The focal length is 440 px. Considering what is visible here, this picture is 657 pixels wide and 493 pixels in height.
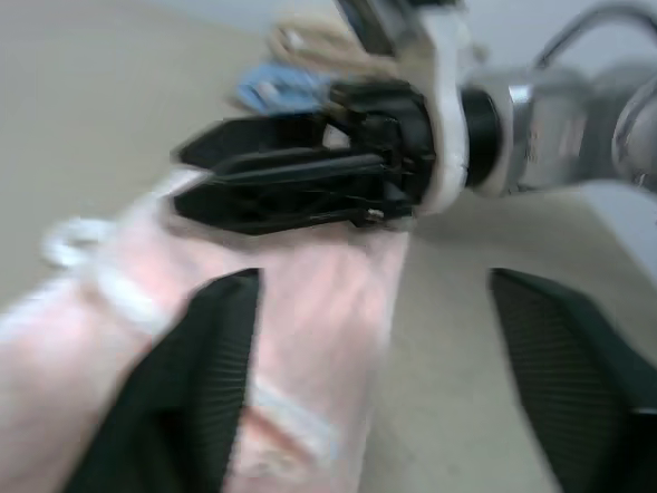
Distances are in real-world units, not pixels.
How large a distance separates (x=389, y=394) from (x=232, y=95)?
0.957 ft

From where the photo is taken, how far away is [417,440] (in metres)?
0.14

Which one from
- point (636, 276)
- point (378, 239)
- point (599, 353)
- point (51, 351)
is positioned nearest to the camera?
point (599, 353)

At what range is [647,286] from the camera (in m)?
0.27

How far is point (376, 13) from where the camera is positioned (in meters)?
0.17

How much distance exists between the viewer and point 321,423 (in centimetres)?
13.2

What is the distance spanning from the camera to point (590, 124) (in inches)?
7.43

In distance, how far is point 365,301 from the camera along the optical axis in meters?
0.17

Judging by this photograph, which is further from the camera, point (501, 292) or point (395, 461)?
point (395, 461)

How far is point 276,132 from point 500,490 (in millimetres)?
162

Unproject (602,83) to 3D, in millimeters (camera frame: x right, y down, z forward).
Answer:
(121, -72, 191)

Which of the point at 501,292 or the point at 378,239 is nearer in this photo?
the point at 501,292

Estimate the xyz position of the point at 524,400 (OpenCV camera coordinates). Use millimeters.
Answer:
(38, 30, 83)

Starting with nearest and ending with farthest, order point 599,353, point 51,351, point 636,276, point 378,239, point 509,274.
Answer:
1. point 599,353
2. point 509,274
3. point 51,351
4. point 378,239
5. point 636,276

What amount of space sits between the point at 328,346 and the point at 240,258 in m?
0.05

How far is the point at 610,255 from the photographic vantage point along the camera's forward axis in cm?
28.9

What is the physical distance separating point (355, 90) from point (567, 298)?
0.12 metres

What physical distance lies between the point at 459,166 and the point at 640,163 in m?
0.09

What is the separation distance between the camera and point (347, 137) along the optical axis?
0.17 metres

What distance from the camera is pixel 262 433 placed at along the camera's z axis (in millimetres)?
122

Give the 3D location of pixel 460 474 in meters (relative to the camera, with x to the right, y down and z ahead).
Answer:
(0.042, 0.073, 0.138)

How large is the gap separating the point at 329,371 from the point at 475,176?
0.350 ft

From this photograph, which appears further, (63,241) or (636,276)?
(636,276)
